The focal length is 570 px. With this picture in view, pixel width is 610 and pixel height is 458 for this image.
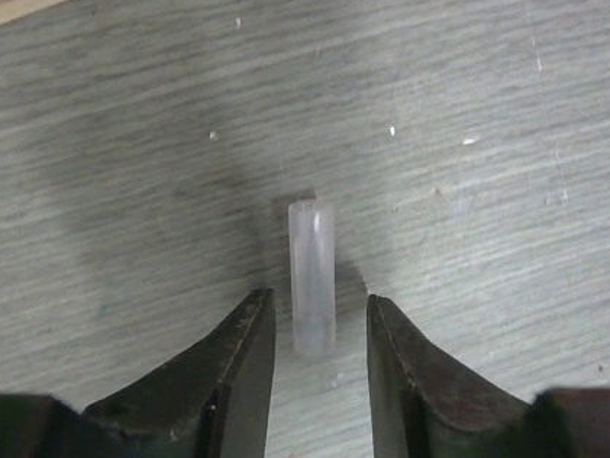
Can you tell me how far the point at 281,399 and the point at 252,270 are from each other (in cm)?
4.0

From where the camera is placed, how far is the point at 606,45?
147 millimetres

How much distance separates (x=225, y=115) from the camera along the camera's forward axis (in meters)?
0.14

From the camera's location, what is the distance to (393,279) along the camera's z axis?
156 millimetres

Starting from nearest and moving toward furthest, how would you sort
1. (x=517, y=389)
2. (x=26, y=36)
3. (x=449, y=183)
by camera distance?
(x=26, y=36) < (x=449, y=183) < (x=517, y=389)

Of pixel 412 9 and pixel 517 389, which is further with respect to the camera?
pixel 517 389

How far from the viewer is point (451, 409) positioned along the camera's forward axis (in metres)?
0.07

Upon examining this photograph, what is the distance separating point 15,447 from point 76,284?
12.0 cm

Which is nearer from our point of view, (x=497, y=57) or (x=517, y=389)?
(x=497, y=57)

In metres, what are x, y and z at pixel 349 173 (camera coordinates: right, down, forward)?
(0.012, -0.014, 0.147)

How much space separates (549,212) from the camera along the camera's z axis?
0.16m

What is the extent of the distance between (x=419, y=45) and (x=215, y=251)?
0.240ft

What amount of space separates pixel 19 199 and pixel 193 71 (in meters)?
0.05

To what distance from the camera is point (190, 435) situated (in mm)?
52

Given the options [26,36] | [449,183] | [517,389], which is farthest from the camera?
[517,389]

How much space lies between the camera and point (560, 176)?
15.5 cm

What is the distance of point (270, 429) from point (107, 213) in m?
0.08

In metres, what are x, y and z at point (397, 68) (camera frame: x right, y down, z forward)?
(0.023, -0.040, 0.142)

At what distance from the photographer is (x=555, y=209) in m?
0.16

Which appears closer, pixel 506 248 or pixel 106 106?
pixel 106 106

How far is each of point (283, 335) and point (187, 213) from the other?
0.04 meters

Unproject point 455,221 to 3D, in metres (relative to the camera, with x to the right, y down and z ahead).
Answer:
(0.041, -0.002, 0.154)

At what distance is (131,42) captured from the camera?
13.2 cm
